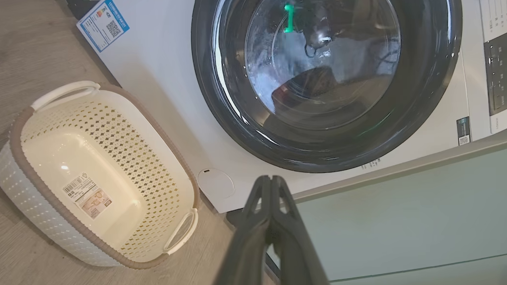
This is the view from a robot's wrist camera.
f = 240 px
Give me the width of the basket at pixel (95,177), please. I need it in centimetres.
About 30.3 centimetres across.
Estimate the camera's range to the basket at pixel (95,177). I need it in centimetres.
I'd say 47.8 centimetres.
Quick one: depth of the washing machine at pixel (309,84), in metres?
Roughly 0.510 metres from the viewpoint.
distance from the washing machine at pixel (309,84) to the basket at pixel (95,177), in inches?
Looks like 19.0 inches.
